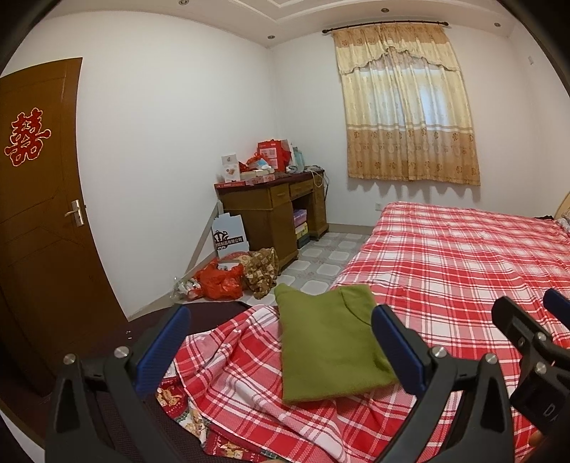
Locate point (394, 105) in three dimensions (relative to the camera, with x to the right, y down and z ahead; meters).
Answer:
(1.189, -1.401, 1.667)

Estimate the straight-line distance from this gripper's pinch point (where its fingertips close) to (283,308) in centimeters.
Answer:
30.1

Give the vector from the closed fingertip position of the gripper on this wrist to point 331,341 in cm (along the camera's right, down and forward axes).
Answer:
(9.0, 13.2, 20.1)

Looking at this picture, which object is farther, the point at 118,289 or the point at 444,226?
the point at 118,289

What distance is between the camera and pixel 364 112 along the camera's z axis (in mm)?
1869

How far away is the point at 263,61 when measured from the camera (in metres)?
2.050

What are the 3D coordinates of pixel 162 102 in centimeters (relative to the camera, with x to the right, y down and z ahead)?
(-88.1, -106.4, 123.7)

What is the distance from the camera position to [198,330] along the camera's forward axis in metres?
0.444

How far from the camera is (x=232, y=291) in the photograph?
1505 mm

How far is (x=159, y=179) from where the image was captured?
1.369 metres

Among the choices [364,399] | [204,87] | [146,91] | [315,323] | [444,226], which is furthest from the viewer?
[204,87]

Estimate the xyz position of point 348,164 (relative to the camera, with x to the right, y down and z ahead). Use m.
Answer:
(0.770, -0.851, 2.178)

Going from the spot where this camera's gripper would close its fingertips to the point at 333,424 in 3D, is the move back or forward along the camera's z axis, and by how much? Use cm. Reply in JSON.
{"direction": "forward", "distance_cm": 8.0}

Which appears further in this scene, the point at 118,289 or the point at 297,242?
the point at 297,242

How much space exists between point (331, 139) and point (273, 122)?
73.0cm

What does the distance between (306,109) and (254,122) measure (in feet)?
2.197

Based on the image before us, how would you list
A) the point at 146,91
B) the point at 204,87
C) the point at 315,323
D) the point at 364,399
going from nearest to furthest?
the point at 364,399
the point at 315,323
the point at 146,91
the point at 204,87

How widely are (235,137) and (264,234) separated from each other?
101.5 centimetres

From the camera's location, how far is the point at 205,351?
1.227ft

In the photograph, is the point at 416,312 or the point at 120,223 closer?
the point at 416,312

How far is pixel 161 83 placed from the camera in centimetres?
118.0

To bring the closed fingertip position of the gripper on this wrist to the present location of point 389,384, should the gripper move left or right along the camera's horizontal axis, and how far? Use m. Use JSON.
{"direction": "right", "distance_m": 0.169}

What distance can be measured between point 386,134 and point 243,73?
1.658 m

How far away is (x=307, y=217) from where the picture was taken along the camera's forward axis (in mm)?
2328

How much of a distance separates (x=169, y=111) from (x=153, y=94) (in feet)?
0.683

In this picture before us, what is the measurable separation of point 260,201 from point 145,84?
133.8 cm

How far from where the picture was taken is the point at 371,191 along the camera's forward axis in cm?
220.5
